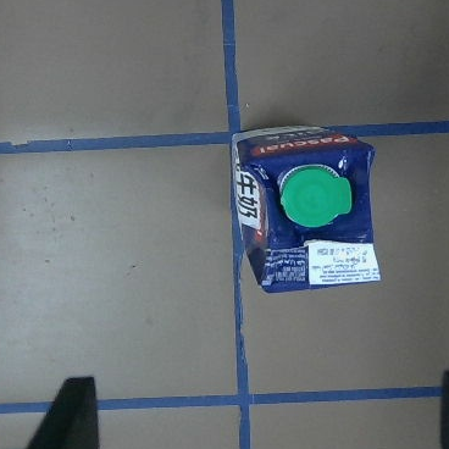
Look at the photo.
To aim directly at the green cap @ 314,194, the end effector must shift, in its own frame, up.
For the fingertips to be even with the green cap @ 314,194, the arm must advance 14 centimetres.
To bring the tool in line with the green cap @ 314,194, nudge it right.
